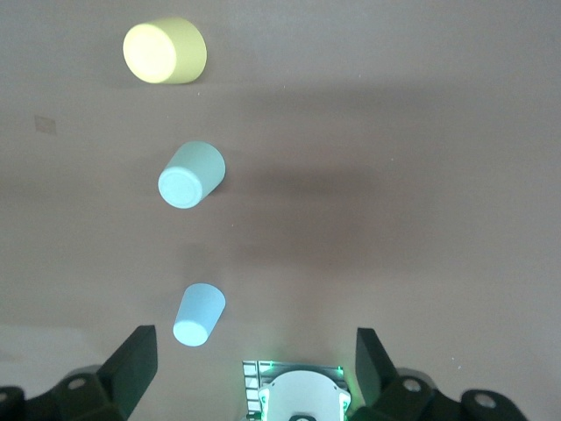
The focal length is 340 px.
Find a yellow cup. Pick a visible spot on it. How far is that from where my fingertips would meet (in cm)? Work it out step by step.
Where the fingertips would meet: pixel (260, 335), depth ≈ 16.4 cm
Yellow cup: pixel (164, 50), depth ≈ 34.6 cm
Forward = object depth - fingertip depth = 34.6 - 16.4 = 18.2 cm
Right of the fingertips ≈ -11.1 cm
Down from the fingertips ≈ -22.6 cm
Distance = √(forward² + right² + down²) = √(18.2² + (-11.1)² + (-22.6)²) = 31.1 cm
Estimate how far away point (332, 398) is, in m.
0.643
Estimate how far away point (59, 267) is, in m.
0.602
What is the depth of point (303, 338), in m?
0.631
